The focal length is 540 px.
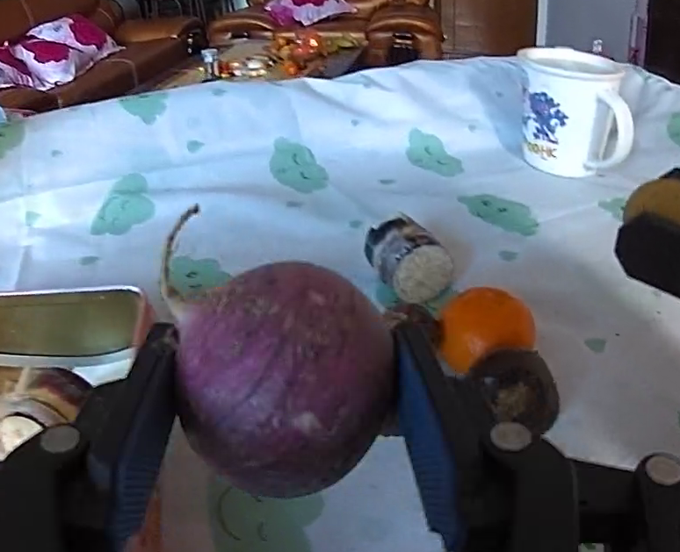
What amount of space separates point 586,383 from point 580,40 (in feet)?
12.13

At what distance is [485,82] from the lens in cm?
50.3

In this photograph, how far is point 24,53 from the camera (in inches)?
83.09

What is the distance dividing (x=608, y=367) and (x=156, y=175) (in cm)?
34.4

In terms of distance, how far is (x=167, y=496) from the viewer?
0.19 m

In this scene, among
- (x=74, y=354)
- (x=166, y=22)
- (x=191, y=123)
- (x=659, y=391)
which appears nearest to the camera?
(x=659, y=391)

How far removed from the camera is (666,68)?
1.58 meters

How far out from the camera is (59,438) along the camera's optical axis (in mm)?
75

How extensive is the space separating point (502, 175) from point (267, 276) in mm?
373

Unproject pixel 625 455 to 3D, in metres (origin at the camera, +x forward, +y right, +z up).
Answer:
(0.202, 0.124, -0.082)

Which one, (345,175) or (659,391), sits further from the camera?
(345,175)

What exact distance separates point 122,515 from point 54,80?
263.7 centimetres

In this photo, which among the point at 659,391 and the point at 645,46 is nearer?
the point at 659,391

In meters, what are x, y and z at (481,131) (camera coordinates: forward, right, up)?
(0.482, 0.135, 0.133)

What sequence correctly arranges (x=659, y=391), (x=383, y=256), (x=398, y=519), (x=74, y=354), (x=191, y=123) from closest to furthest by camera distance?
(x=398, y=519)
(x=659, y=391)
(x=74, y=354)
(x=383, y=256)
(x=191, y=123)

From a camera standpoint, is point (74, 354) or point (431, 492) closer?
point (431, 492)

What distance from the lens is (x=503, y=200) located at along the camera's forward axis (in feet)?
1.27

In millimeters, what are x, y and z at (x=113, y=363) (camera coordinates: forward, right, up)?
(248, -110, -46)

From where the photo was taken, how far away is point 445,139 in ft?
1.55

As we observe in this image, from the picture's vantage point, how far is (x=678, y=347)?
0.25m

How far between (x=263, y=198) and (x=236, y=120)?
0.09 m

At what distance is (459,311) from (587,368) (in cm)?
7.6

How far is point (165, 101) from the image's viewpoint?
427mm
